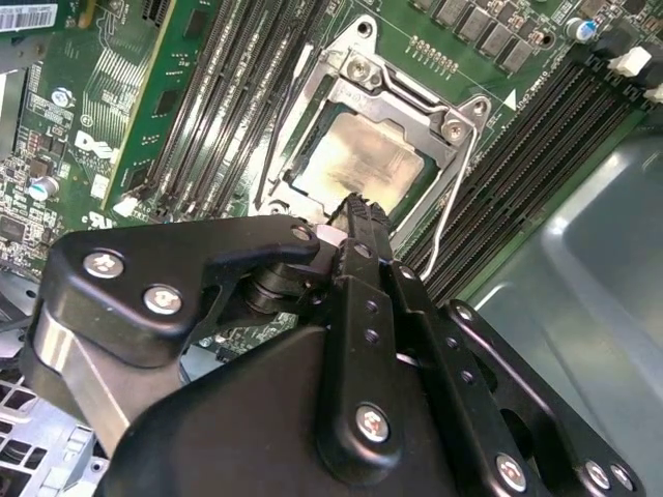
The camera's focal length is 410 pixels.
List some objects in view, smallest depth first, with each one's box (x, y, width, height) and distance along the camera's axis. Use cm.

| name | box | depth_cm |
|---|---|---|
| white plastic connector | [608, 47, 44, 31] | 14.1 |
| green circuit motherboard | [0, 0, 663, 277] | 14.5 |
| silver capacitor | [566, 18, 32, 25] | 14.5 |
| white plastic connector | [644, 84, 19, 20] | 14.9 |
| metal CPU socket bracket | [259, 16, 232, 230] | 15.5 |
| black RAM slot | [404, 47, 247, 258] | 16.5 |
| white plastic connector | [113, 197, 26, 20] | 17.0 |
| silver capacitor | [28, 176, 31, 26] | 17.9 |

